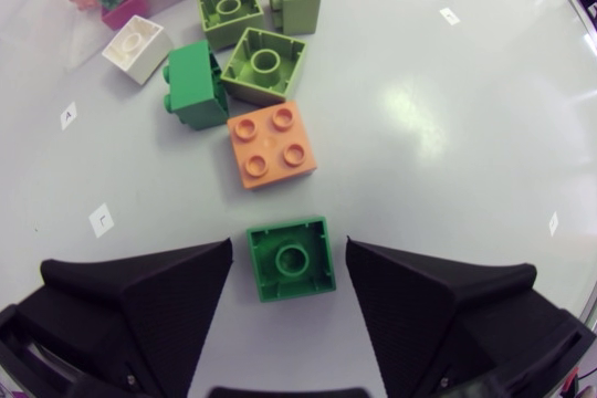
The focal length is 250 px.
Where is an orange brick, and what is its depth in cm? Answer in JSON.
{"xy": [272, 145], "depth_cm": 10.3}
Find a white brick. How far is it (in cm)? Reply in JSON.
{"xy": [137, 48], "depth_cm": 10.6}
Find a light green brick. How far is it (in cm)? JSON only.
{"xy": [263, 64], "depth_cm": 11.4}
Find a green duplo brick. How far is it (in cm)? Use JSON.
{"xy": [291, 258], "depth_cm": 10.6}
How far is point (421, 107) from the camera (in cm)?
12.6
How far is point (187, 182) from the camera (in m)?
0.121
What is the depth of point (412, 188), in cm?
12.1
